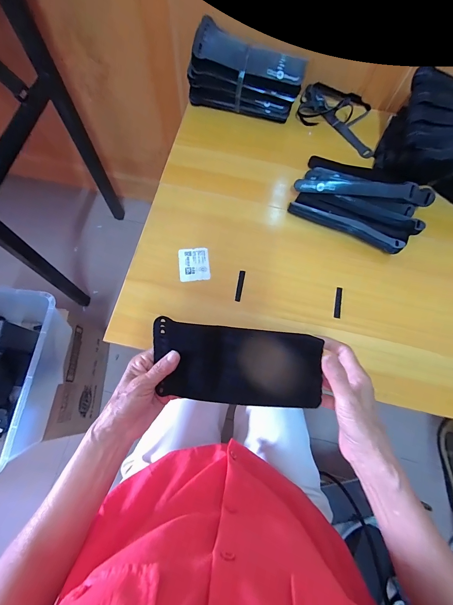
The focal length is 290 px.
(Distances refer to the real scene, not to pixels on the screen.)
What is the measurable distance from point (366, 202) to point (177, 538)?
0.549 m

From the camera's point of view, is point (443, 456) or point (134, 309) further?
point (443, 456)

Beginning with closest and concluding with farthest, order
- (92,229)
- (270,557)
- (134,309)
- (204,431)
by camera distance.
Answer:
(270,557) → (134,309) → (204,431) → (92,229)

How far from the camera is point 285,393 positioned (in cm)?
33.6

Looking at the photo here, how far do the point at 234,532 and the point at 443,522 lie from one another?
0.887 m

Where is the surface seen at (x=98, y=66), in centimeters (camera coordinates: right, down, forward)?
(-30.8, -56.6, 69.3)

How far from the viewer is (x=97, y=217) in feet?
3.564

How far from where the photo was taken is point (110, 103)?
0.784 metres

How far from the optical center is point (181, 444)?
1.542ft

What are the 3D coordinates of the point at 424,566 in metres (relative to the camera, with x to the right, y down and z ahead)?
(0.175, 0.233, 0.255)

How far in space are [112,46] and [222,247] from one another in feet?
1.871

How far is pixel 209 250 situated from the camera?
0.493 metres

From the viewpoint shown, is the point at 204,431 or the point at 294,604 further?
the point at 204,431

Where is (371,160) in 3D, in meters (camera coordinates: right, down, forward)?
(0.287, -0.281, 0.572)

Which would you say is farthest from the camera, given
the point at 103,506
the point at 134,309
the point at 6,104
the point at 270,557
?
the point at 6,104

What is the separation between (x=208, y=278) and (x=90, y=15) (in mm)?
628

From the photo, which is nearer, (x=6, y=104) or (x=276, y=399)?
(x=276, y=399)

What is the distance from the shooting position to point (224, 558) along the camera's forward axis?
0.238 meters

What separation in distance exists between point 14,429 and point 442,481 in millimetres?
1072

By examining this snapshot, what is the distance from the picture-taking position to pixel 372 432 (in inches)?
10.91

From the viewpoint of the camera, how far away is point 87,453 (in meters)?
0.303

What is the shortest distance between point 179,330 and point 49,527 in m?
0.228

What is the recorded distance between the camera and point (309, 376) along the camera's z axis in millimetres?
337
